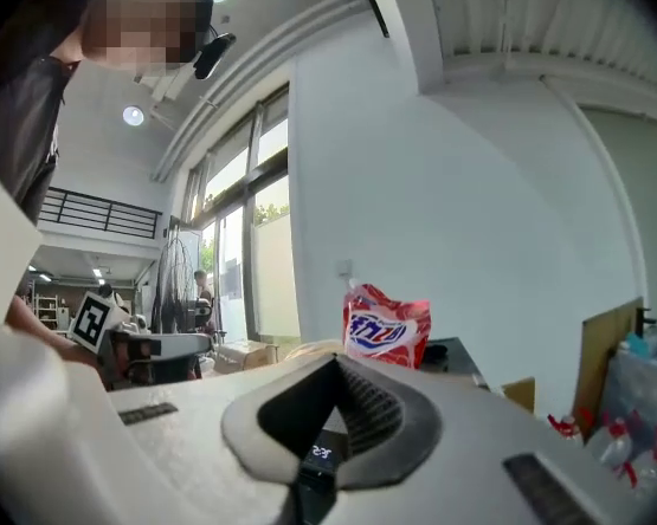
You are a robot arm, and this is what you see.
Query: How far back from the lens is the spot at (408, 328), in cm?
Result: 32.9 cm
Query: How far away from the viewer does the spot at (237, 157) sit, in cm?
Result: 259.2 cm
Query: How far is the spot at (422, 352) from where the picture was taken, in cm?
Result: 30.5 cm
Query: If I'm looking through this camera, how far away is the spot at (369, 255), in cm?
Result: 101.1 cm
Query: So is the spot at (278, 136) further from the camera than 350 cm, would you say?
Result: No
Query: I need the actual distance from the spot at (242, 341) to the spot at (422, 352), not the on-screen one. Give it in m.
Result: 1.788 m
